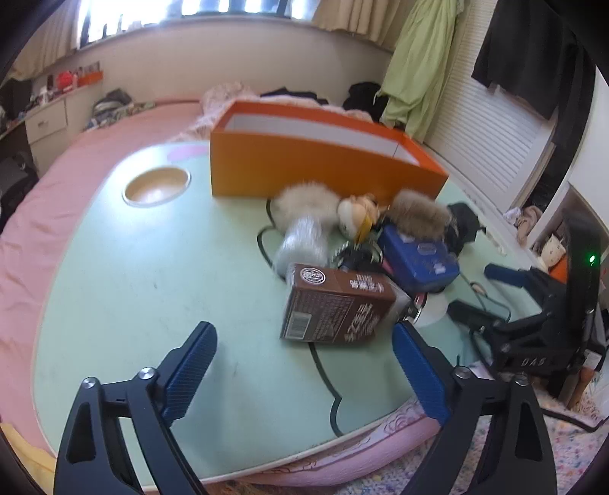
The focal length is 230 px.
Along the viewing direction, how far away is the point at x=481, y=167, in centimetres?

It's 72.7 cm away.

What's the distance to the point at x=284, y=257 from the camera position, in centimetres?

It's roughly 15.3 cm from the lens.

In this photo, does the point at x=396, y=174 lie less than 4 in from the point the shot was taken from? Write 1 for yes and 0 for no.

0

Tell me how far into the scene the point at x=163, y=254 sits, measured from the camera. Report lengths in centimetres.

It's 15.4 cm away.

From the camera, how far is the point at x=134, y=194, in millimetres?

That's 201 mm.

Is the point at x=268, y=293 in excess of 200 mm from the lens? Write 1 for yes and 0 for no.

0

